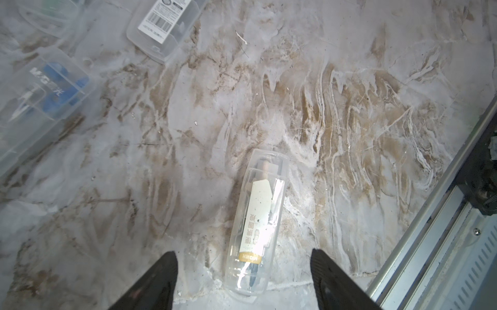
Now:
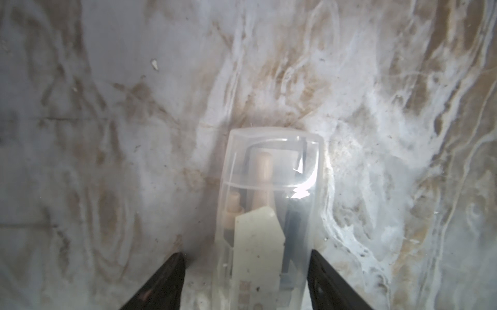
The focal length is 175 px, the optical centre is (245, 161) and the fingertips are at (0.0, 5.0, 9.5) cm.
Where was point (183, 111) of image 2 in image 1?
[206, 141]
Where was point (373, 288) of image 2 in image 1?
[307, 236]
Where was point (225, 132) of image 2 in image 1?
[225, 150]
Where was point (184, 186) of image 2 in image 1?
[205, 176]
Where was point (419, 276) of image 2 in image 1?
[329, 227]
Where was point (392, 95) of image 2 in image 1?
[293, 136]
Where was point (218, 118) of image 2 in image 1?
[222, 144]
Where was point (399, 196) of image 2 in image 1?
[307, 181]
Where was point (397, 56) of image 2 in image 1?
[292, 122]
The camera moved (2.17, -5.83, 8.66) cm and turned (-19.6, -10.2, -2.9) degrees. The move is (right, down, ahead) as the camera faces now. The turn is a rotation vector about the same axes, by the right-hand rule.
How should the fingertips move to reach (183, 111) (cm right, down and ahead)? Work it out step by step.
Same point in image 1: (206, 141)
Lens distortion: small
Without the rotation = (206, 141) rotated by (19.6, 10.2, 2.9) degrees = (238, 75)
Disparity in x = 238 - 183 = 55 px
Pixels from centre = 238 - 245 = -7 px
Depth = (focal length * move right - pixels from centre * move ahead) / disparity = (175 * 2.17 - (-7) * 8.66) / 55 = (379.75 - (-60.62)) / 55 = 440.37 / 55 = 8.0 cm
Right of the camera = (x - centre x) * depth / focal length = (183 - 245) * 8.0 / 175 = -2.8 cm
Down from the camera = (y - centre y) * depth / focal length = (111 - 161) * 8.0 / 175 = -2.3 cm
Offset = (right, down, depth) - fingertips = (-2.8, -2.3, 8.0) - (0.0, 5.0, 9.5) = (-2.8, -7.3, -1.5) cm
If I closed now, would that point be between the fingertips? no
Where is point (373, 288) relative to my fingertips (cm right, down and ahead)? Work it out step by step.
Same point in image 1: (307, 236)
Lens distortion: small
Without the rotation = (307, 236) rotated by (19.6, 10.2, 2.9) degrees = (335, 179)
Disparity in y = 179 - 288 = -109 px
Pixels from centre = 179 - 161 = 18 px
Depth = (focal length * move down - pixels from centre * move ahead) / disparity = (175 * (-5.83) - 18 * 8.66) / (-109) = (-1020.25 - 155.88) / (-109) = -1176.13 / (-109) = 10.8 cm
Right of the camera ≈ 8.0 cm
Down from the camera ≈ 7.4 cm
Offset = (right, down, depth) - fingertips = (8.0, 7.4, 10.8) - (0.0, 5.0, 9.5) = (8.0, 2.4, 1.3) cm
If I closed now, would that point be between the fingertips? no
